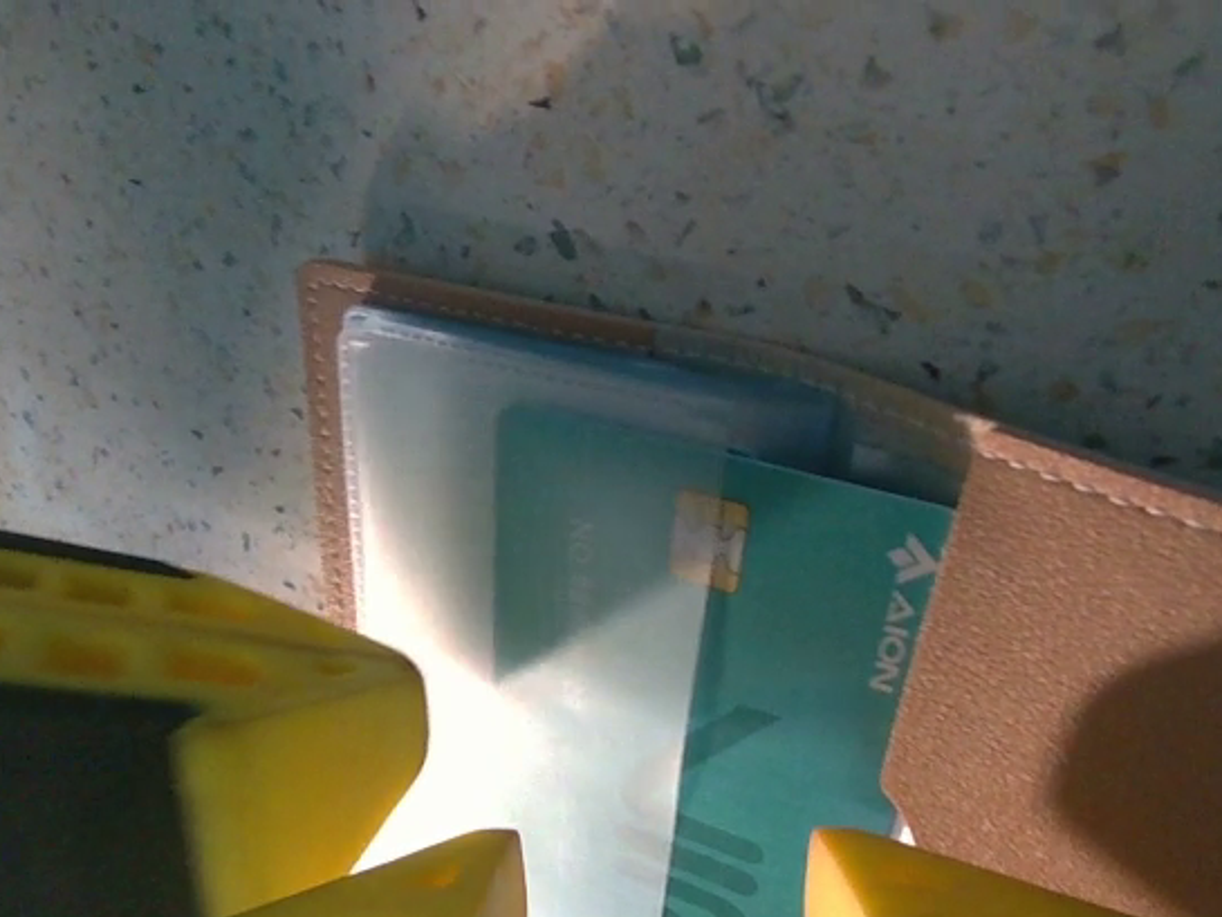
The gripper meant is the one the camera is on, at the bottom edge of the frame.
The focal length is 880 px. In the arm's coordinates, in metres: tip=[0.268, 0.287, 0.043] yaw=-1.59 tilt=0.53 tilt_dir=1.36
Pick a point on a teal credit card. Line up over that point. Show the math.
Teal credit card: at (794, 763)
Spot straight below the gripper: (737, 782)
Gap right in the picture ≈ 0.008 m
Gap up in the picture ≈ 0.005 m
Picture right, in the arm's axes = (cos(yaw), sin(yaw)) = (cos(-1.59), sin(-1.59)) = (-0.019, -1.000)
Picture up, in the arm's axes = (-sin(yaw), cos(yaw)) = (1.000, -0.019)
Move = gap right · picture right + gap up · picture up = 0.008 · (-0.019, -1.000) + 0.005 · (1.000, -0.019) = (0.005, -0.008) m
New position = tip + move = (0.268, 0.287) + (0.005, -0.008) = (0.273, 0.279) m
Length of the move = √(0.005² + (-0.008)²) = 0.009 m
Lined up already (within 0.02 m)? 0.009 < 0.02, so yes
